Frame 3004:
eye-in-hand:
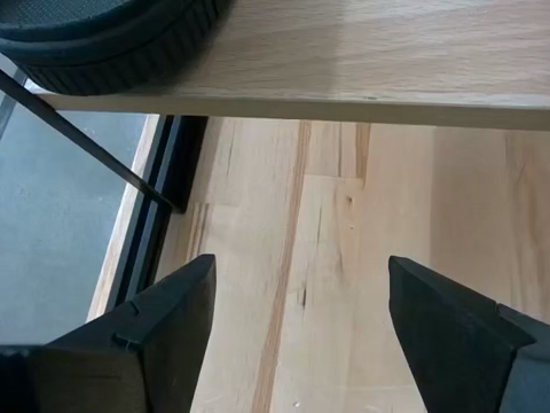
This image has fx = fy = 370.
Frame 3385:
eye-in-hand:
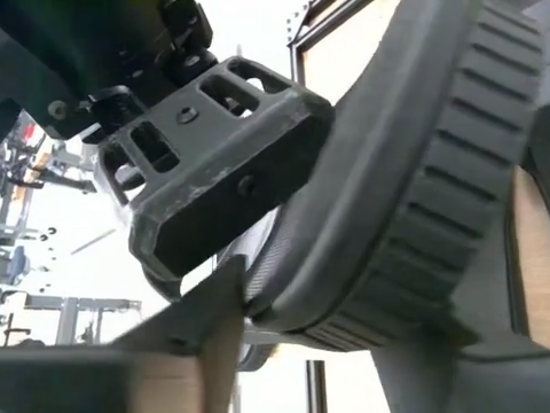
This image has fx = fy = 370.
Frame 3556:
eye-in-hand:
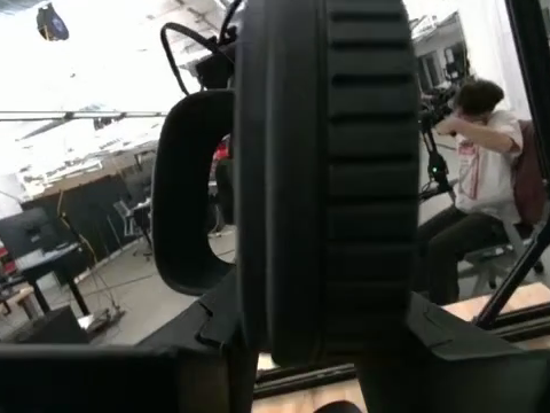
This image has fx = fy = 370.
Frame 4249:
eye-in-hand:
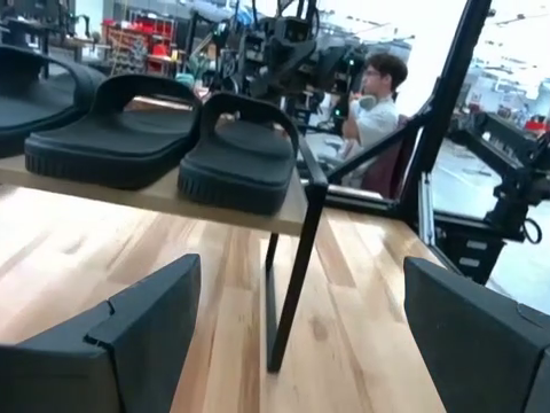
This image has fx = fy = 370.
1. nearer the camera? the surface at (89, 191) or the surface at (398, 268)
the surface at (89, 191)
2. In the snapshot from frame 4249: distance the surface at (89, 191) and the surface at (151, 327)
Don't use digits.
twenty-one centimetres
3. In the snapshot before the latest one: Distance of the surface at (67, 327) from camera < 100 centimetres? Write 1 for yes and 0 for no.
0
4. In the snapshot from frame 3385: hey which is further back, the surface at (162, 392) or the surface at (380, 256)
the surface at (380, 256)
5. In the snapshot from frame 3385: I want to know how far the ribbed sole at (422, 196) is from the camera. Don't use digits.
six centimetres
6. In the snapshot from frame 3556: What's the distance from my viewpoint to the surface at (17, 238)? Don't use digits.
three hundred seventy-six centimetres
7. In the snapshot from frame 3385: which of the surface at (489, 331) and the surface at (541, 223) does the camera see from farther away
the surface at (541, 223)
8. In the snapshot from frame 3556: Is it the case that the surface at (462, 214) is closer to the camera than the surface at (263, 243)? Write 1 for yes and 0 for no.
0
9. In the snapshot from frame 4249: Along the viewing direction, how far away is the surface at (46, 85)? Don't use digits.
thirty-six centimetres
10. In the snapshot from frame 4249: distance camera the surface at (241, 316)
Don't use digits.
forty centimetres
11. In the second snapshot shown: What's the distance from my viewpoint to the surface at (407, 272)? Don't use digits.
seven centimetres
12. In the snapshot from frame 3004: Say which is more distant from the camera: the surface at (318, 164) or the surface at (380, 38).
the surface at (318, 164)
